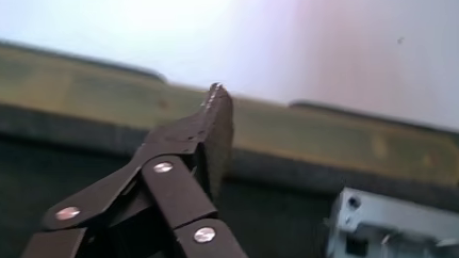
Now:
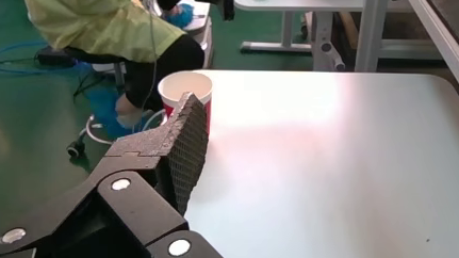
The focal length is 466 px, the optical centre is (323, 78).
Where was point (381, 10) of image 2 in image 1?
out of view
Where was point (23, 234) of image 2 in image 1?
on the gripper
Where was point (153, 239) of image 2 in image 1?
on the gripper
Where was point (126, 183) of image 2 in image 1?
on the gripper
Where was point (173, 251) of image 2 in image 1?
on the gripper
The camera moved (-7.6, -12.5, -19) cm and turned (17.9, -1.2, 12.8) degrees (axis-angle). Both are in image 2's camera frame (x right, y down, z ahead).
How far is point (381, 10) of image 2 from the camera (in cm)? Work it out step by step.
In image 1: out of view, so can't triangulate
Depth by eye ≈ 116.6 cm
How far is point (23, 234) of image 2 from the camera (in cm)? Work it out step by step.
In image 1: it moves with the camera, so can't triangulate
Depth by eye ≈ 8.8 cm
